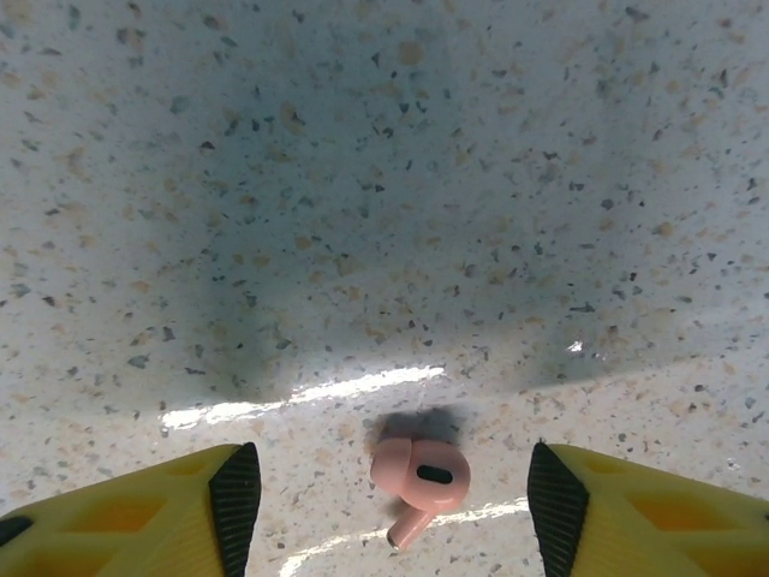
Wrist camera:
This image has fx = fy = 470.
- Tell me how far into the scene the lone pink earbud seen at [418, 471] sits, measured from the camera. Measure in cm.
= 10
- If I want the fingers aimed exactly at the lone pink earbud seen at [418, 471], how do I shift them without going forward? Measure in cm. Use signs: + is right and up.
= [+1, -1]
